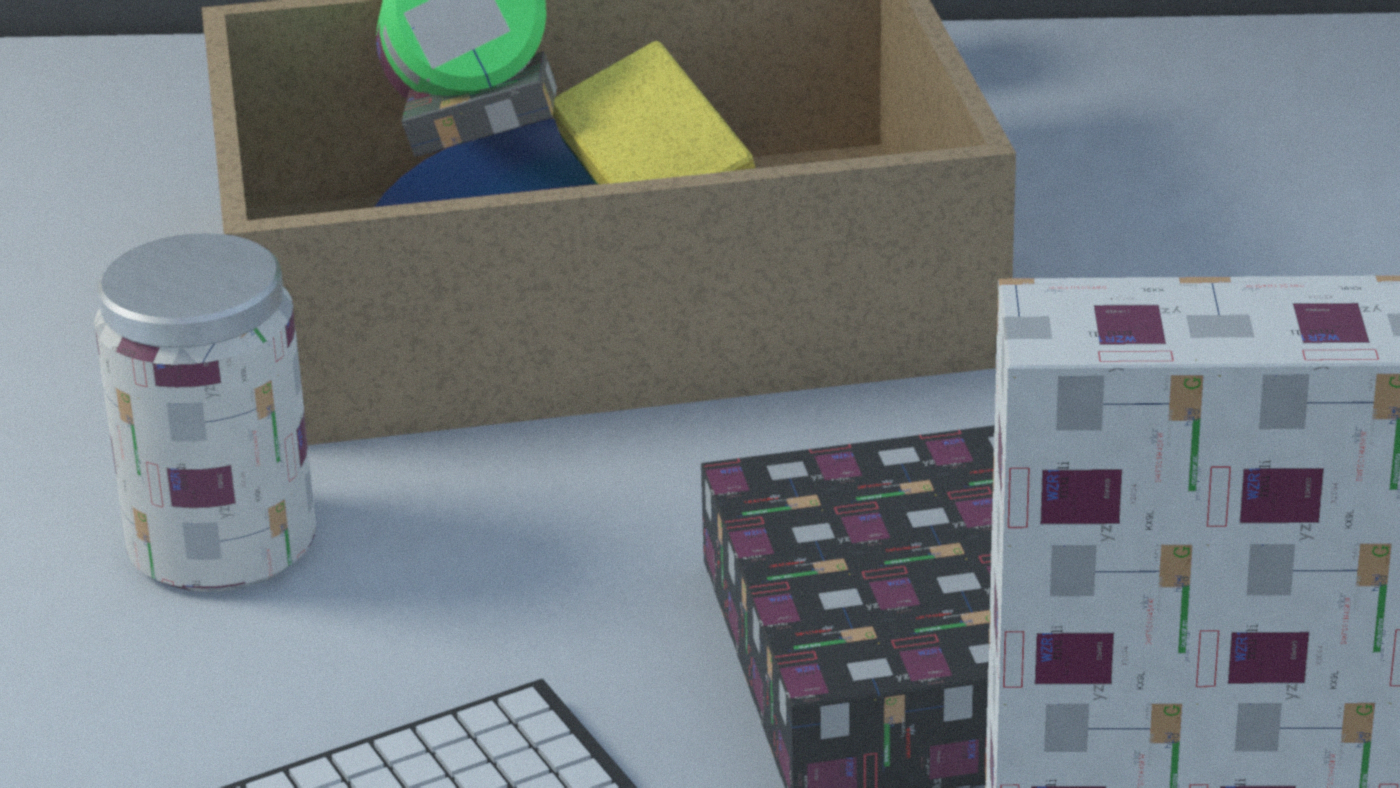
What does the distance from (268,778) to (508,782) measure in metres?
0.098

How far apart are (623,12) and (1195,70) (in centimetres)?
36.5

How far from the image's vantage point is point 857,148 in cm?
181.4

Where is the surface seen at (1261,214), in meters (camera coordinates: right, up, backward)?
(0.304, 0.097, -1.741)

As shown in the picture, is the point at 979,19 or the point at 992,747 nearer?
the point at 992,747

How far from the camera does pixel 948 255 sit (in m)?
1.572

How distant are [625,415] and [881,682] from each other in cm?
32.3

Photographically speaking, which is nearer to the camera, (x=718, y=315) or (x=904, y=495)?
(x=904, y=495)

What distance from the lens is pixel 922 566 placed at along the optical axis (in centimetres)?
136.5

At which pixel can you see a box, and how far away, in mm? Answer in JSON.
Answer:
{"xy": [480, 110], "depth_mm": 1623}

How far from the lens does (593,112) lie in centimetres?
163.8

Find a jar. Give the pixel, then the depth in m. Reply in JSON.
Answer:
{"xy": [205, 411], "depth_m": 1.404}

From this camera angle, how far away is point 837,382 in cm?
159.8

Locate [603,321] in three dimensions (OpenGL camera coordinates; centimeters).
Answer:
(-4.7, 3.5, -155.7)

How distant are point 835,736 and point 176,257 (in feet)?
1.230

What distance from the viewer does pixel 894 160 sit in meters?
1.545

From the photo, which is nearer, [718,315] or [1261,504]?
[1261,504]

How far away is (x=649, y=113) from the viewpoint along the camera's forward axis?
1.630m

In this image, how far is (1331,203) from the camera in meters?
1.750
